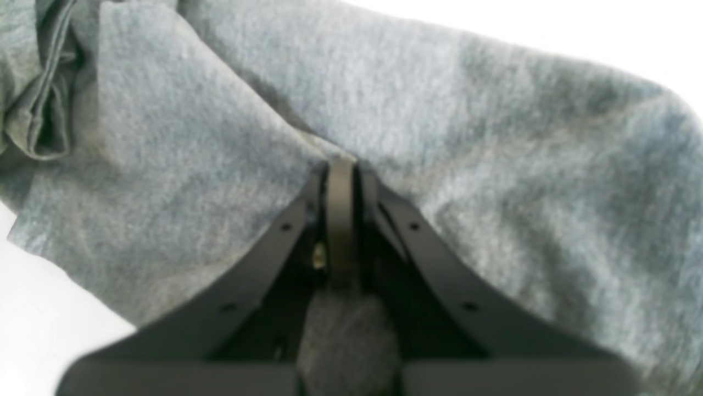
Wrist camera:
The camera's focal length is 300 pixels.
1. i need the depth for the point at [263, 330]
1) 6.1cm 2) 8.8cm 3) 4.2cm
1
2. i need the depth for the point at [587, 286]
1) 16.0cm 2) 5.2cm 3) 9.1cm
3
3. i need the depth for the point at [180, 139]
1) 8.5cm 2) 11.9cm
2
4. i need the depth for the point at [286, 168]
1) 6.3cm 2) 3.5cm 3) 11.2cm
3
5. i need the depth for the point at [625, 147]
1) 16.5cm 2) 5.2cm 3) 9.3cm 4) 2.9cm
3
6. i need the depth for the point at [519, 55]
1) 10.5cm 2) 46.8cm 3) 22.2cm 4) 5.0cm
1
